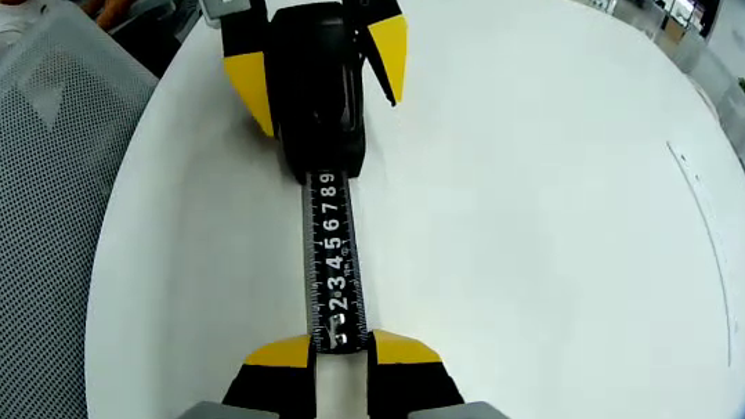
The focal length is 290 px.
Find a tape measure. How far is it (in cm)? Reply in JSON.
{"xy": [337, 325], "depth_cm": 11.8}
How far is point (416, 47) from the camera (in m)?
0.242
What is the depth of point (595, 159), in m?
0.168
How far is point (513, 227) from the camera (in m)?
0.146
